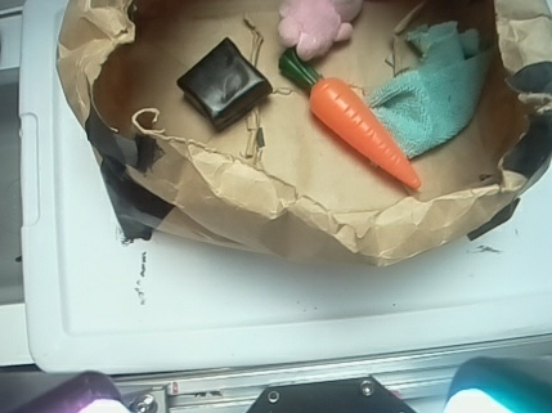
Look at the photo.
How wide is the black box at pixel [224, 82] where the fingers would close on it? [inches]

I'd say 1.8 in.

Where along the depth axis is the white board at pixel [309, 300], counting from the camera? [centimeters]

The white board at pixel [309, 300] sits about 28.9 cm away.

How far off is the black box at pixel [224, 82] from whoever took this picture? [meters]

0.276 m, roughly.

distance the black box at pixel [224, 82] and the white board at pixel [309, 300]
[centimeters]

My estimate is 15.5 cm.

